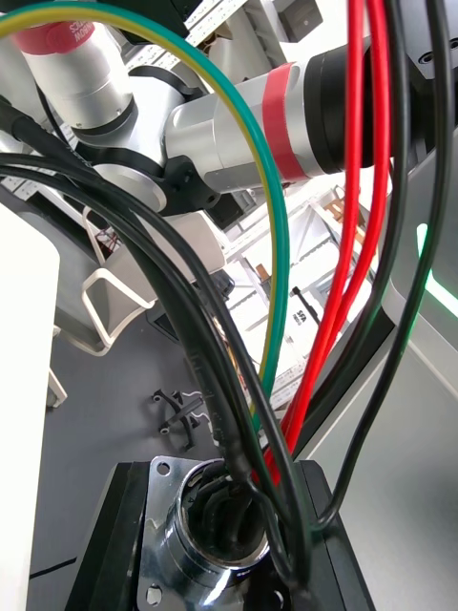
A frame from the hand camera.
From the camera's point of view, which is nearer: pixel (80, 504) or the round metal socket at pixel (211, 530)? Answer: The round metal socket at pixel (211, 530), it seems.
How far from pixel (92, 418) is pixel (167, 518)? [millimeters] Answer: That's roughly 1729 mm.
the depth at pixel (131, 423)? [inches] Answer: The depth is 73.5 in.
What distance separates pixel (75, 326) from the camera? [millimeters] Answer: I'd say 1179 mm.
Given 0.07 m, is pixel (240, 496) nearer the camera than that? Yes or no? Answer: no
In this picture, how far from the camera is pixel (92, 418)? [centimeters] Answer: That's 165.1 cm.
